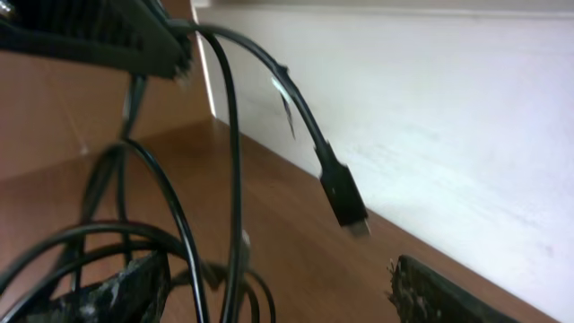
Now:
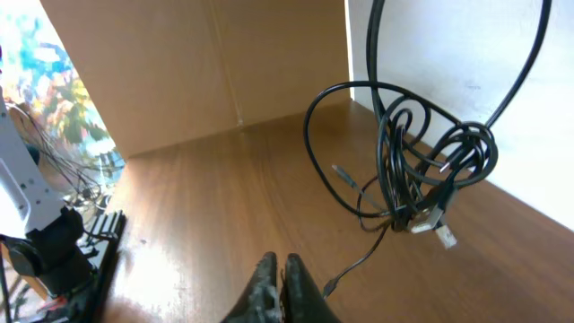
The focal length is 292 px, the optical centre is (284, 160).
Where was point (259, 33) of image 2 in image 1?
hidden
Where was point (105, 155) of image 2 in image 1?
out of view
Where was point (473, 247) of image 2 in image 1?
[323, 250]
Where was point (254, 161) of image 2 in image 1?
[104, 195]
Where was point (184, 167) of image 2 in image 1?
[0, 215]
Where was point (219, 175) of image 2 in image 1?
[56, 219]
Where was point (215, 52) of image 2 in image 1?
[37, 67]
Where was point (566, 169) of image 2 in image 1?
[379, 173]
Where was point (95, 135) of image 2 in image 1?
out of view
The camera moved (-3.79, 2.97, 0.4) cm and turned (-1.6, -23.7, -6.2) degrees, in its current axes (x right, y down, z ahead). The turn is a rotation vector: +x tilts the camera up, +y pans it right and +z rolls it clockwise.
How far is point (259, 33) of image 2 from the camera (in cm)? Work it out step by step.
Match in image 1: hidden, so can't triangulate
Estimated depth ≈ 87.6 cm
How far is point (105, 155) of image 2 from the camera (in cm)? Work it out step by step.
Match in image 1: out of view, so can't triangulate
Estimated depth ≈ 244.7 cm
